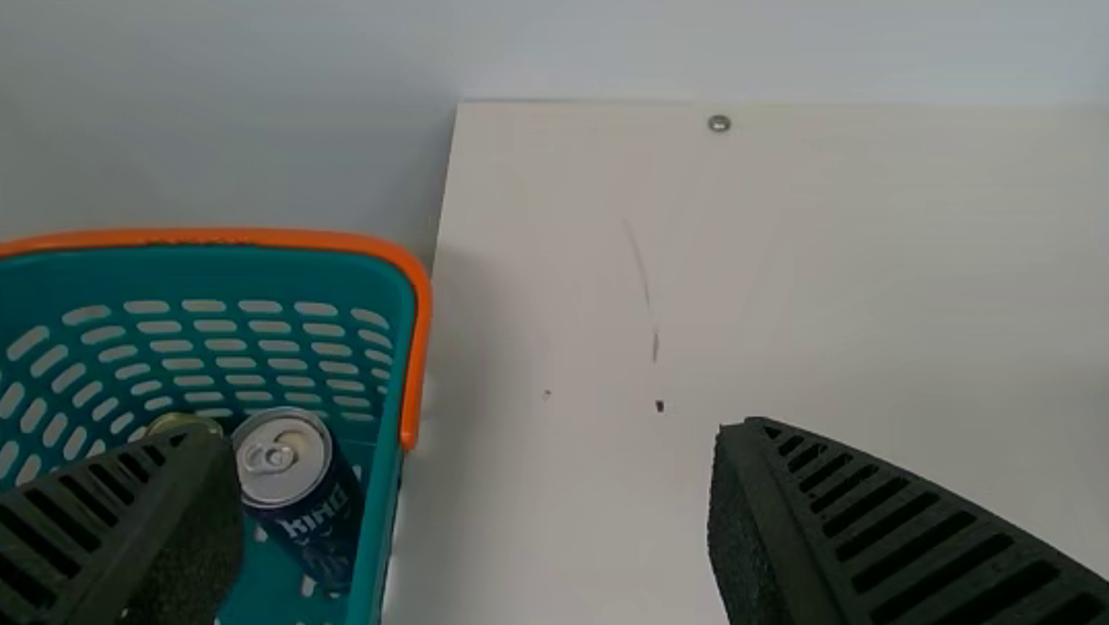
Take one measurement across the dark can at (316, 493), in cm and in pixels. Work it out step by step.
Physical size ≈ 5.1 cm
Edge pixels: (261, 525), (353, 473)
Size in the image = √((353 − 261)² + (525 − 473)²) = 106 px
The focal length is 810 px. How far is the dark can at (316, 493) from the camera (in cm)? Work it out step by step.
Depth = focal length × physical size / size in the image = 810 × 5.1 / 106 = 39.0 cm
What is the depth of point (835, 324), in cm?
43.2
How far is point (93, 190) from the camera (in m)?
0.615
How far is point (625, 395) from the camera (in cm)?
41.6
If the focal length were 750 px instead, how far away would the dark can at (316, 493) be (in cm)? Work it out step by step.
Depth = focal length × physical size / size in the image = 750 × 5.1 / 106 = 36.1 cm
